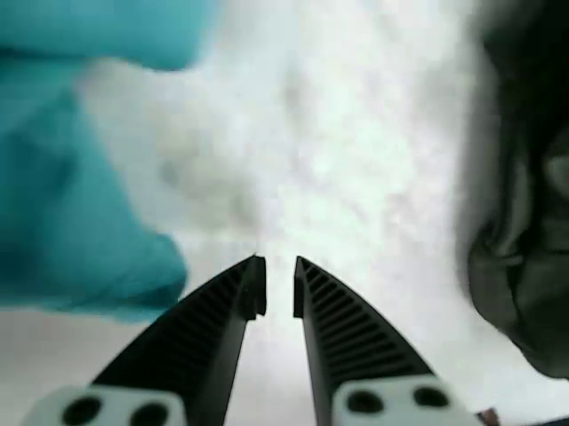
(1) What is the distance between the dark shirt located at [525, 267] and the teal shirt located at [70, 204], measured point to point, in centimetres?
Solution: They're about 14.8 centimetres apart.
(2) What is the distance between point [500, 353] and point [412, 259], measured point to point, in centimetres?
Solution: They're about 10.0 centimetres apart.
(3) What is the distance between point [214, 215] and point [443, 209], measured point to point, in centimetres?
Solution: They're about 7.7 centimetres apart.
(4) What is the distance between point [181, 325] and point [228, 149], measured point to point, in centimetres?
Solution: They're about 4.8 centimetres apart.
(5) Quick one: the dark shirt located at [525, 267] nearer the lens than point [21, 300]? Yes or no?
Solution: no
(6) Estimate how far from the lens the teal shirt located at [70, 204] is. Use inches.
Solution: About 3.6 inches from the camera.
